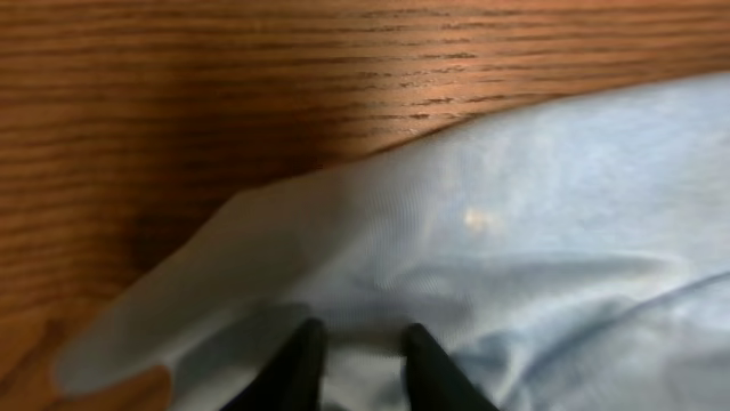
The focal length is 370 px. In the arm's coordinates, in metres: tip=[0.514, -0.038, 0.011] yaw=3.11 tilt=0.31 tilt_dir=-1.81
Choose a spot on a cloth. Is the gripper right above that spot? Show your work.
Cloth: pixel (526, 233)
Going straight down, the gripper lands at: (360, 320)
Error right in the picture ≈ 0.049 m
Error up in the picture ≈ 0.024 m
Picture right, in the arm's axes = (cos(yaw), sin(yaw)) = (cos(3.11), sin(3.11)) = (-1.000, 0.032)
Picture up, in the arm's axes = (-sin(yaw), cos(yaw)) = (-0.032, -1.000)
Move = error right × picture right + error up × picture up = 0.049 × (-1.000, 0.032) + 0.024 × (-0.032, -1.000) = (-0.050, -0.022) m
Goal = tip + move = (0.514, -0.038) + (-0.050, -0.022) = (0.464, -0.060) m
Distance to move = √((-0.050)² + (-0.022)²) = 0.055 m
Lined up (within 0.02 m)? 0.055 ≥ 0.02, so no
